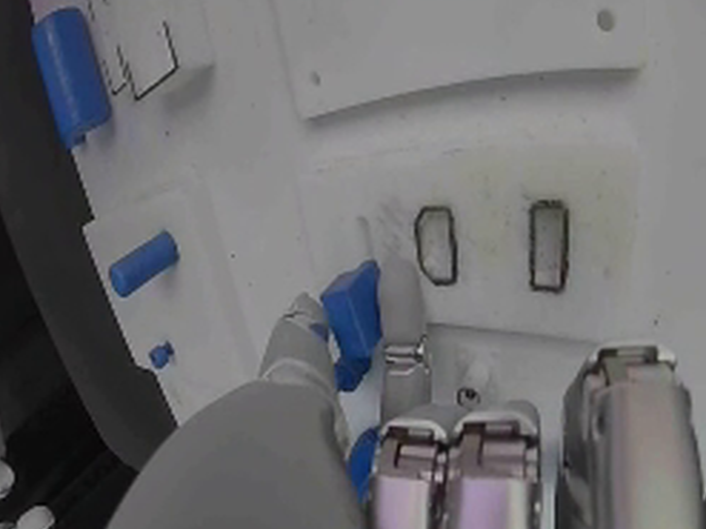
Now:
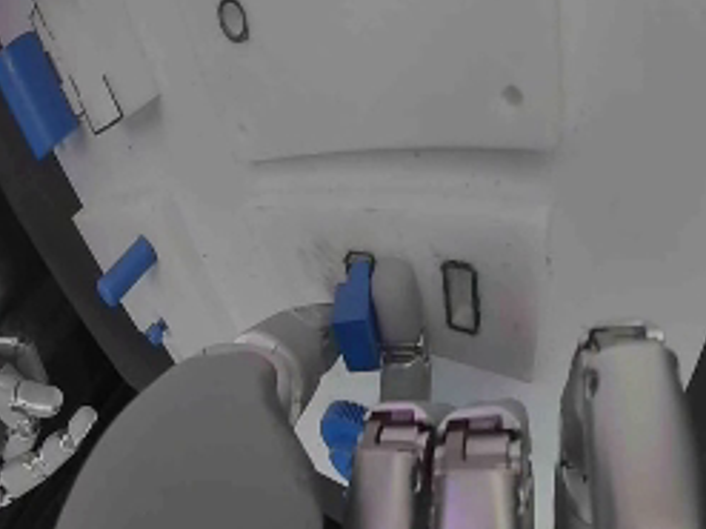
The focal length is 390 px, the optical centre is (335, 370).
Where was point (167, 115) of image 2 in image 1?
[218, 88]
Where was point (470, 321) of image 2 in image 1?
[555, 276]
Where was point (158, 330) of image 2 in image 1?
[163, 354]
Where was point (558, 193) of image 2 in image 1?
[641, 126]
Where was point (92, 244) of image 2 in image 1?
[100, 256]
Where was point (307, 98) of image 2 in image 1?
[397, 34]
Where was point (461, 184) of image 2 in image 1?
[548, 125]
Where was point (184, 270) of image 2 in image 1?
[209, 268]
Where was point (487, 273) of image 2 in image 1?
[580, 211]
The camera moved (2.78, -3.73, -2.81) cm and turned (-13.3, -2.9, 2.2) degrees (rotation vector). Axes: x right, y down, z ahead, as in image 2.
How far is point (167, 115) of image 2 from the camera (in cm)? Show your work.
In image 1: (218, 88)
Lens distortion: too large to triangulate
Depth by eye ≈ 15.4 cm
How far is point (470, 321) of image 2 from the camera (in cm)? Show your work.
In image 1: (555, 276)
Lens distortion: too large to triangulate
Depth by eye ≈ 12.4 cm
